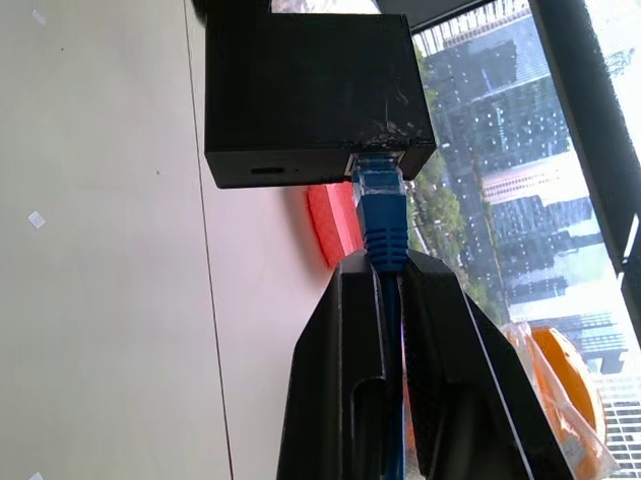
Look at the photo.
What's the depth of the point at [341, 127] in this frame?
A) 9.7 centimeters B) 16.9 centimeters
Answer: A
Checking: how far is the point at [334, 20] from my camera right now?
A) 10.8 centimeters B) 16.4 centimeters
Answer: A
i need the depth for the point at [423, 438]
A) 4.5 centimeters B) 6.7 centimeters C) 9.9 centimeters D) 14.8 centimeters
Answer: B
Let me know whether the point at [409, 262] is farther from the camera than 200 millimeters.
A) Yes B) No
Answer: B
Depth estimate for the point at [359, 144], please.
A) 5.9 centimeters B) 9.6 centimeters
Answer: B
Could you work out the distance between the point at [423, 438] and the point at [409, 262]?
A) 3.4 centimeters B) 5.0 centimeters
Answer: A
